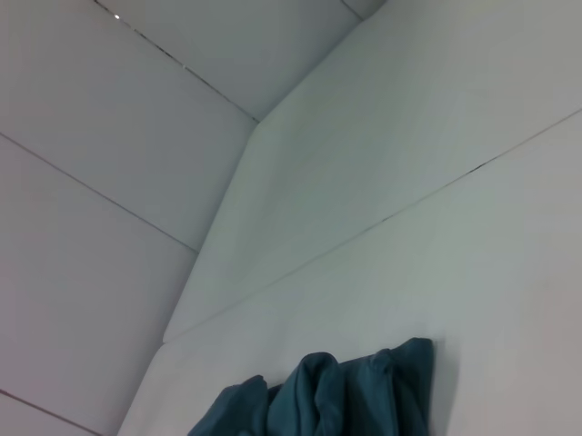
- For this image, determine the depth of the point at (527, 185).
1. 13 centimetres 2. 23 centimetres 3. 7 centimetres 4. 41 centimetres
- 4
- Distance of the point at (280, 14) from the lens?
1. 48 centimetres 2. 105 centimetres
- 2
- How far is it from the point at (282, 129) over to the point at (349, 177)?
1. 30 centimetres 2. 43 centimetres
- 2
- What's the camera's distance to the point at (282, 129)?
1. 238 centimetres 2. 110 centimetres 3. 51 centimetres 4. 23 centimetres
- 2
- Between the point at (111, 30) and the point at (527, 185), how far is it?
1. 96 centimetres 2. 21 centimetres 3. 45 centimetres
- 1
